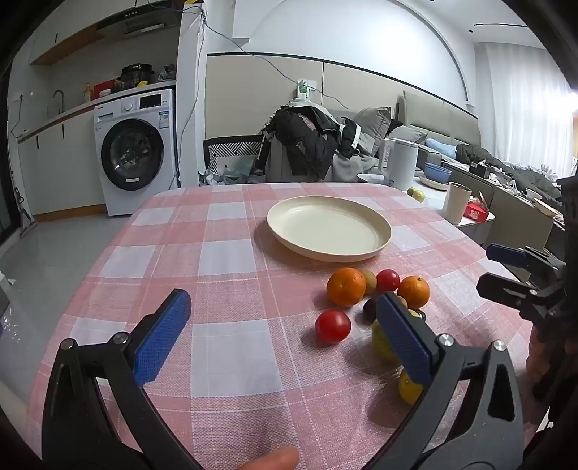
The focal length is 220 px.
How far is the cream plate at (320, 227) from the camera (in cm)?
34.0
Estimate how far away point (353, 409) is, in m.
0.120
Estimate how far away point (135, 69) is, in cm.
111.5
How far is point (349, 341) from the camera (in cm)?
18.2
